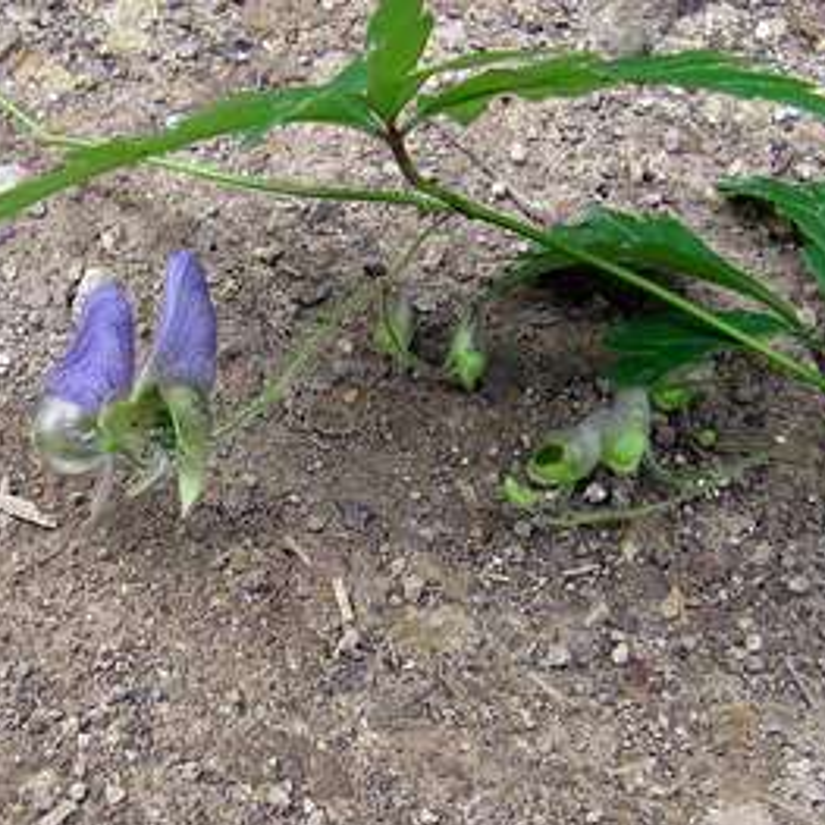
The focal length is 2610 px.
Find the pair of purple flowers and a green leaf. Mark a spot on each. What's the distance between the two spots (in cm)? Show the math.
Pair of purple flowers: pixel (117, 365), depth ≈ 40.3 cm
Green leaf: pixel (654, 70), depth ≈ 37.9 cm
Gap across the image ≈ 8.9 cm
Depth gap = 40.3 - 37.9 = 2.4 cm
Straight-line distance = √(gap across the image² + depth gap²) = √(8.9² + 2.4²) = 9.2 cm
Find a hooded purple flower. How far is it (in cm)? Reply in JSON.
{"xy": [86, 381], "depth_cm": 40.2}
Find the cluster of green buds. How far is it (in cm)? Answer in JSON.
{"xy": [588, 450], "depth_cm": 40.8}
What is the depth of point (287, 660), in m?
0.399
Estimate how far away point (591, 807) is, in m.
0.385
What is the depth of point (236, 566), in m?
0.409
